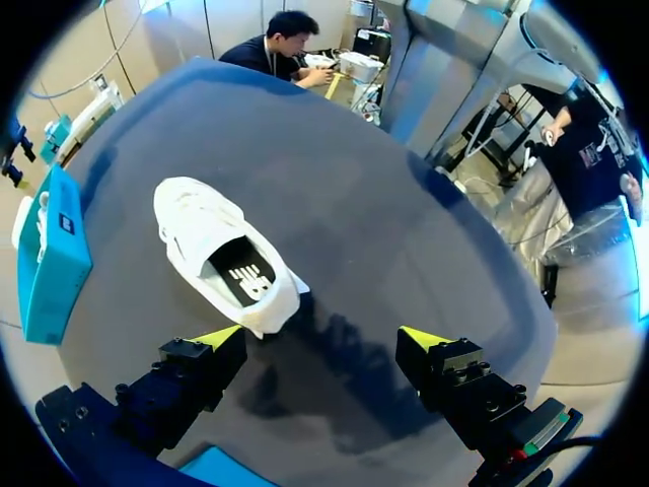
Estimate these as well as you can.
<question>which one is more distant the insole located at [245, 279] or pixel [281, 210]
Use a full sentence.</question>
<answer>Out of the insole located at [245, 279] and pixel [281, 210], the one further from the camera is pixel [281, 210].</answer>
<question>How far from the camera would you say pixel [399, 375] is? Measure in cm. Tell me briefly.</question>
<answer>Measured from the camera, pixel [399, 375] is 25.4 centimeters away.</answer>
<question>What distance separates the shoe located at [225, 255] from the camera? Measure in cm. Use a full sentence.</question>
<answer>From the lens, the shoe located at [225, 255] is about 24.8 centimeters away.</answer>
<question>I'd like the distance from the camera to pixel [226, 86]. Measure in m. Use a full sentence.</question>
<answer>The estimated depth of pixel [226, 86] from the camera is 0.425 meters.</answer>
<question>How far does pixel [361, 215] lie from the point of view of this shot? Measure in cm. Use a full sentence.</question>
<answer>Seen from the camera, pixel [361, 215] lies at a depth of 32.7 centimeters.</answer>
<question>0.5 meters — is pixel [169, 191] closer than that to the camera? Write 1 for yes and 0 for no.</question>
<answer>1</answer>
